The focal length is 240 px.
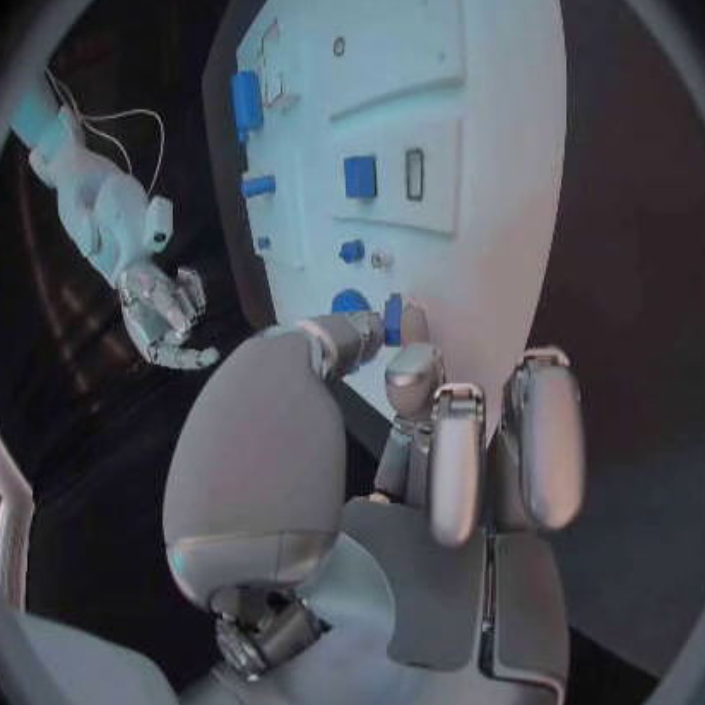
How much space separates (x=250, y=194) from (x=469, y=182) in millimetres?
219

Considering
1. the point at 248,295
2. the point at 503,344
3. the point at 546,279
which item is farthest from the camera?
the point at 248,295

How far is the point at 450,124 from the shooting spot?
3.66 inches

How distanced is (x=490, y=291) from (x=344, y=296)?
132 millimetres

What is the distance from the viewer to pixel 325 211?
20.1 centimetres

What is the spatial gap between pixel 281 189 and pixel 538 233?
0.251 metres

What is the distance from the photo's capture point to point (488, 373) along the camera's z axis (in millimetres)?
137

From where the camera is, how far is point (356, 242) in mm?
183

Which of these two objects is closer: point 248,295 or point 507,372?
point 507,372

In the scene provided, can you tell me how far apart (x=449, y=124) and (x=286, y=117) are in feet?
0.608

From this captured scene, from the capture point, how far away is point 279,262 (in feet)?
1.061

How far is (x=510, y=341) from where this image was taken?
0.117m

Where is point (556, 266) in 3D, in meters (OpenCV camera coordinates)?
(0.099, -0.035, 0.083)

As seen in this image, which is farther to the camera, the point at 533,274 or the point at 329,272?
the point at 329,272

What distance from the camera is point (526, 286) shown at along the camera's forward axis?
99 millimetres

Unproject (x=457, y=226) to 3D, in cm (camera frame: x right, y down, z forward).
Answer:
(5.9, -5.8, 11.7)

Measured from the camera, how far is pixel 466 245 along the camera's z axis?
118 millimetres

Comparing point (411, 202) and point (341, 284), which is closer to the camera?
point (411, 202)

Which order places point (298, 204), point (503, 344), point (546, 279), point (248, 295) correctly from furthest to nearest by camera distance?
point (248, 295) → point (298, 204) → point (503, 344) → point (546, 279)

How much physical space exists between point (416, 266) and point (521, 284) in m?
0.070

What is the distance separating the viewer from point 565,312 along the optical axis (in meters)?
0.087

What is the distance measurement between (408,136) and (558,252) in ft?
0.318

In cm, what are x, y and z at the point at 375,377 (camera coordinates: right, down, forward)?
(2.4, 2.0, 23.4)
